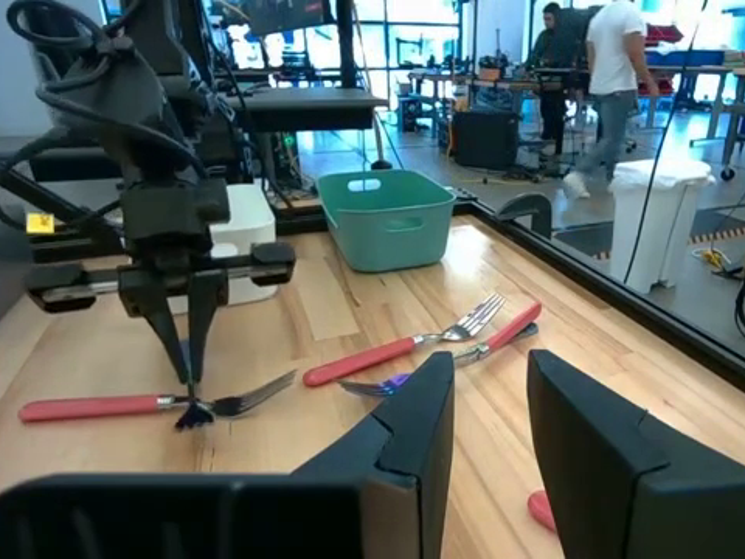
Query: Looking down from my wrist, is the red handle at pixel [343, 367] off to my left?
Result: yes
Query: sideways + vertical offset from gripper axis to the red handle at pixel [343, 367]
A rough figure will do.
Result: 0.09 m to the left; 0.15 m down.
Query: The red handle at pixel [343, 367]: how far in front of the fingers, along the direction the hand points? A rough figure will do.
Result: About 0.26 m.
